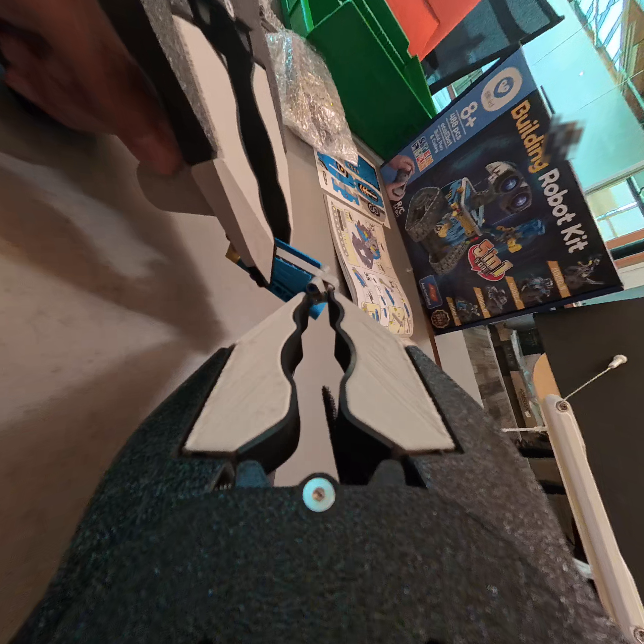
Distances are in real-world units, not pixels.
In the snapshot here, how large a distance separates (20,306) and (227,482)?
138mm

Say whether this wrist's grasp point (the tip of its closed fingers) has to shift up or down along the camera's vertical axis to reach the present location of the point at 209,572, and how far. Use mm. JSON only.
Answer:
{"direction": "down", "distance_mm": 54}

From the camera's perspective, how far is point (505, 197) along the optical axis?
363 millimetres

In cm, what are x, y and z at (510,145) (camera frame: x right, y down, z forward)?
(24.6, -23.0, 35.2)

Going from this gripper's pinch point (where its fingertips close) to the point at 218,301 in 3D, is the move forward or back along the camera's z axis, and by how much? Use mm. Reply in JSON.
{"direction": "forward", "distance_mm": 42}

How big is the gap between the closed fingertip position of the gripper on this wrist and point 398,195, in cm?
40.8

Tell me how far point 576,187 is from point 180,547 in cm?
46.0

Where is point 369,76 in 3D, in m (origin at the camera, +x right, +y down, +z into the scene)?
(0.065, -0.338, 0.372)

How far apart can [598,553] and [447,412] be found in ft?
1.182

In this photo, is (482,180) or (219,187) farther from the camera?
(482,180)

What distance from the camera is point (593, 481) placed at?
27.4 cm

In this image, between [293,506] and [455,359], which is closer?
[293,506]

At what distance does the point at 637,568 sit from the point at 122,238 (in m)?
0.508

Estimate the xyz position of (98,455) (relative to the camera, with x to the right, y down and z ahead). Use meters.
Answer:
(-0.105, 0.063, 0.126)

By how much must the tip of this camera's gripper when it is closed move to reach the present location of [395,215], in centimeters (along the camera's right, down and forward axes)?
(13.3, -17.6, 33.2)

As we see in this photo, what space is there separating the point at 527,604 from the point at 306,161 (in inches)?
14.92

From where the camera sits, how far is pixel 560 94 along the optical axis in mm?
3314

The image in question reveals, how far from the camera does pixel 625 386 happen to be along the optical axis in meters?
0.301

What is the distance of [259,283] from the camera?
15.0 cm

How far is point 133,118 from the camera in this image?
0.106 metres

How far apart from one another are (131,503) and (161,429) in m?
0.017

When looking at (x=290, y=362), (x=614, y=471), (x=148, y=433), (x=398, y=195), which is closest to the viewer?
(x=148, y=433)

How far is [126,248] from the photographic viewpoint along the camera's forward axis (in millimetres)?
161

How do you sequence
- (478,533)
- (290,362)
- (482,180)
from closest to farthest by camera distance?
(478,533)
(290,362)
(482,180)

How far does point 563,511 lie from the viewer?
2.393 metres

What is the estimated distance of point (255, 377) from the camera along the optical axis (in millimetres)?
83

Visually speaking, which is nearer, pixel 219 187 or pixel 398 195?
pixel 219 187
